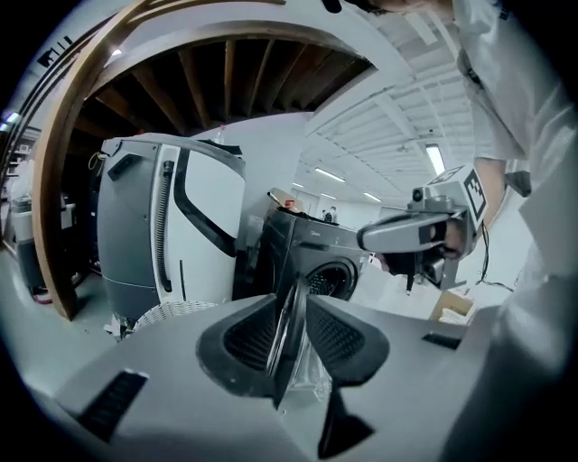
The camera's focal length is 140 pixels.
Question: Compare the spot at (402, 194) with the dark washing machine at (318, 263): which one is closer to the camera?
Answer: The dark washing machine at (318, 263).

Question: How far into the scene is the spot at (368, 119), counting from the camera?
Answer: About 1.635 m.

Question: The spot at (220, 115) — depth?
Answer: About 1.167 m.

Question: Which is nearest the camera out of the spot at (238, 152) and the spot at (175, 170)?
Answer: The spot at (175, 170).

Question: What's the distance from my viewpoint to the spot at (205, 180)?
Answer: About 0.448 m.

